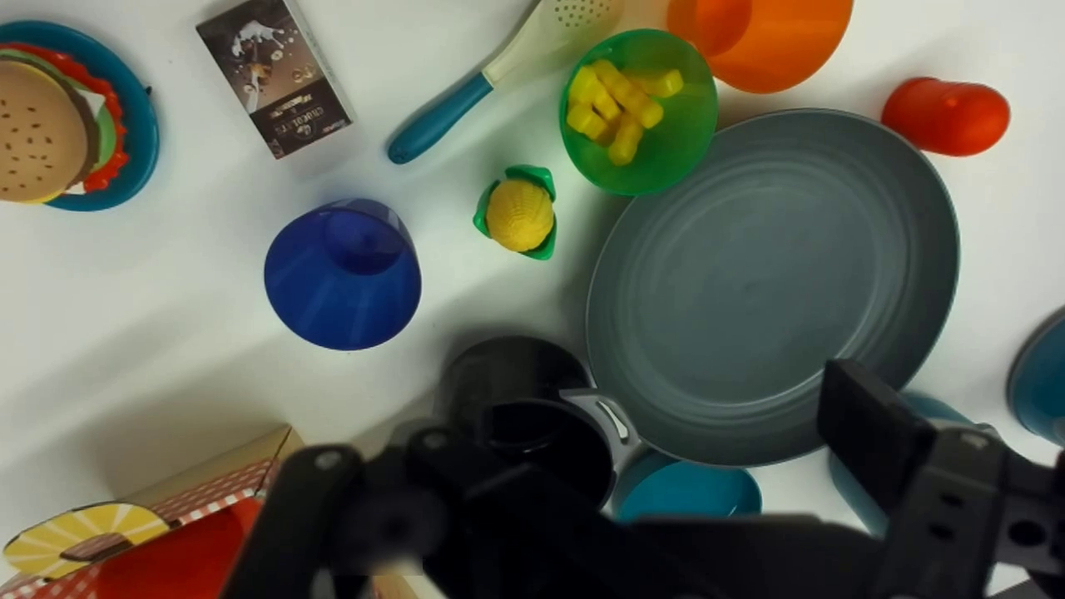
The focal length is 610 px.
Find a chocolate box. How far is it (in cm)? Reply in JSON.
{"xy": [279, 79], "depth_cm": 32.4}
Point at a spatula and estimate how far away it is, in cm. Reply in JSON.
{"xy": [440, 116], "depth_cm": 34.9}
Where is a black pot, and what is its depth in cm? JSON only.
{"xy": [510, 375], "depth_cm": 35.5}
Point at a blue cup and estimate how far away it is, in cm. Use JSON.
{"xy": [343, 279], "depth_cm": 38.2}
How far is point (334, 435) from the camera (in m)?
0.434
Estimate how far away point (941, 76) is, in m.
0.385
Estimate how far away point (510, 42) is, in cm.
34.1
